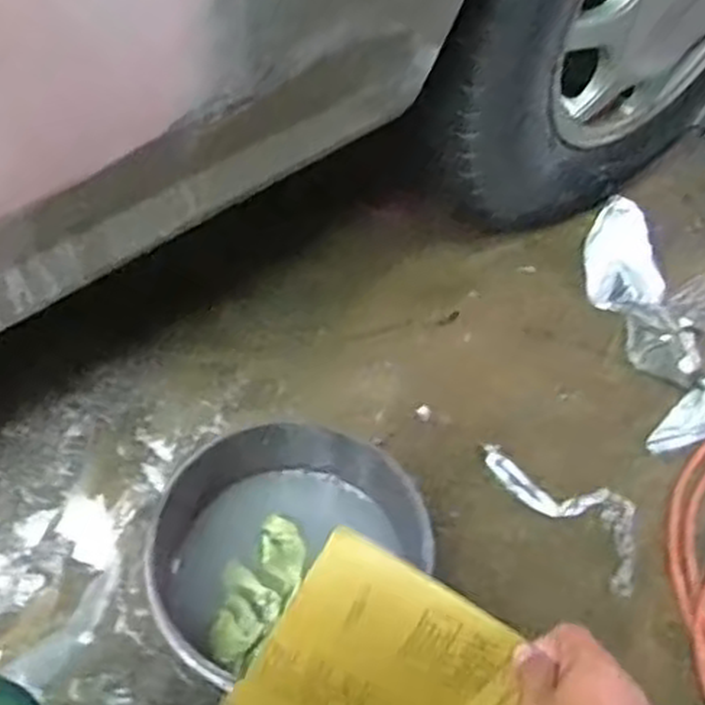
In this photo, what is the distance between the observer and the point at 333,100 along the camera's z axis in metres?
0.686

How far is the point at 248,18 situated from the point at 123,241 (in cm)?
21.6

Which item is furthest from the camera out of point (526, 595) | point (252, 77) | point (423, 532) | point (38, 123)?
point (526, 595)

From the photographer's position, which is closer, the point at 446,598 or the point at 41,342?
the point at 446,598

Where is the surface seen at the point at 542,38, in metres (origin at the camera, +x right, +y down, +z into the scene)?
(0.188, -0.313, 0.822)

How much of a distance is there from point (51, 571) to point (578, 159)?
0.798 metres

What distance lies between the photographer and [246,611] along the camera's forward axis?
70.5 centimetres

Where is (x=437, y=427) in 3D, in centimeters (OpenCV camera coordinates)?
(10.3, 9.1, 100.8)

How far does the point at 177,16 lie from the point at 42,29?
0.084 m

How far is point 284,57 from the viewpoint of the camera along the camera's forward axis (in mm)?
591

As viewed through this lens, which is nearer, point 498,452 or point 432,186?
point 498,452

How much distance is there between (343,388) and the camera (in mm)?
1024

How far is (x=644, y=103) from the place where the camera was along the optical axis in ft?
3.548

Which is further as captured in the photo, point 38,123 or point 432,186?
point 432,186

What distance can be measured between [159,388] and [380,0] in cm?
56.9

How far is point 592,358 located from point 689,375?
0.115 meters

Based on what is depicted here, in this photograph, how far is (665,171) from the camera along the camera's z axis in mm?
1207

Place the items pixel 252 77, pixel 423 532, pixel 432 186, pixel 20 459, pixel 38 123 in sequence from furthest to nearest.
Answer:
pixel 432 186, pixel 20 459, pixel 423 532, pixel 252 77, pixel 38 123

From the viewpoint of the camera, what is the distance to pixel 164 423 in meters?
0.994

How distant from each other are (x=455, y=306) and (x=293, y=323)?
215mm

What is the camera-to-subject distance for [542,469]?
3.197 ft

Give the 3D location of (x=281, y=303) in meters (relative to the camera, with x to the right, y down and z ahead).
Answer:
(-0.092, -0.064, 1.057)

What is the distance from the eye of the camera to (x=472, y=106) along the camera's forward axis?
33.02 inches
